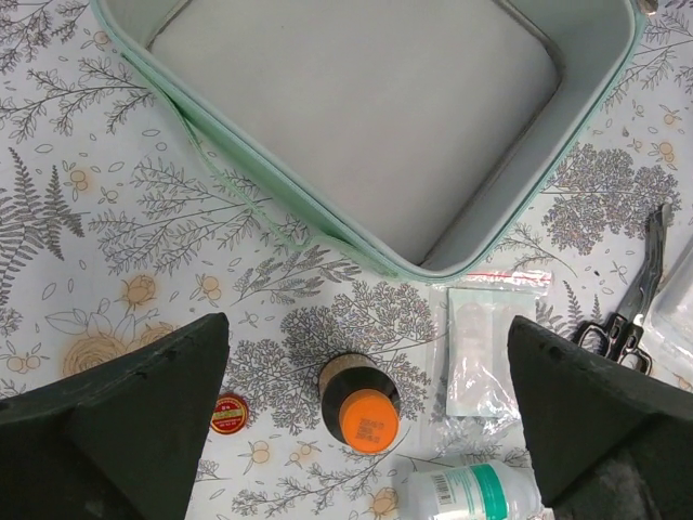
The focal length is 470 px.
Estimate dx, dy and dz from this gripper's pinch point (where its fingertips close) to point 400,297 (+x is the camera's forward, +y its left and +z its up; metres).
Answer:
(0.180, -0.033, -0.006)

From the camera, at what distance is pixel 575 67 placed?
32.0cm

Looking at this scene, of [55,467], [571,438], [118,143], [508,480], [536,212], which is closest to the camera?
[55,467]

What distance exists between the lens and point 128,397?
3.56 inches

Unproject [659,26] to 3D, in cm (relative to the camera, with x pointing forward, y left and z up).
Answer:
(36.0, -25.3, 18.8)

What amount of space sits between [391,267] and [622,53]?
19.1 cm

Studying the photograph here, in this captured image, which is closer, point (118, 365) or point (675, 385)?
point (118, 365)

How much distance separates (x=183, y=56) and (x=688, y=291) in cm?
40.4

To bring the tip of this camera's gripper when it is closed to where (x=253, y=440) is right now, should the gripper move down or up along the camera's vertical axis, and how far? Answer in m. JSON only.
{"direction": "down", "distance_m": 0.101}

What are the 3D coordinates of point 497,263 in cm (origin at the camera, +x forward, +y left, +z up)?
(33.7, -11.2, -0.3)

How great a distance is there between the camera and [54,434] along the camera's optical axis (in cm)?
7.0

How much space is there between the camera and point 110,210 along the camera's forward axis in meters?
0.312

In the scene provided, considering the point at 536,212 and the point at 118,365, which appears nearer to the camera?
the point at 118,365

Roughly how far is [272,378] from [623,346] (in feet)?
0.857

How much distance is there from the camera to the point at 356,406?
22.5 centimetres

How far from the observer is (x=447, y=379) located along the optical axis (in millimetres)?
330

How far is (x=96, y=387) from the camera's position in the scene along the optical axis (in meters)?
0.087

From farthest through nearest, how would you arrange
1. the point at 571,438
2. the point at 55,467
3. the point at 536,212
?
1. the point at 536,212
2. the point at 571,438
3. the point at 55,467

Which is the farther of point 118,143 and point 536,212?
point 536,212

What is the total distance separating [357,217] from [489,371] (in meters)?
0.141

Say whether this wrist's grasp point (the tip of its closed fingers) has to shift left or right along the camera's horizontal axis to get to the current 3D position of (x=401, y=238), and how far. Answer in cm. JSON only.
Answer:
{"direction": "right", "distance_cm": 3.3}

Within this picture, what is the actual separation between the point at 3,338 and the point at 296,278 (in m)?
0.187

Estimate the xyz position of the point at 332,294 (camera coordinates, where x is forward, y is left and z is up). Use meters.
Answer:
(0.324, 0.009, -0.024)

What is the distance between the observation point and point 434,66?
32.9cm

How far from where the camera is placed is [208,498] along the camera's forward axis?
31.0 centimetres

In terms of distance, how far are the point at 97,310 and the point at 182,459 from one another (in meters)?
0.228

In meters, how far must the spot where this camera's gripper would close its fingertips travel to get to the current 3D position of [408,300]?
0.185
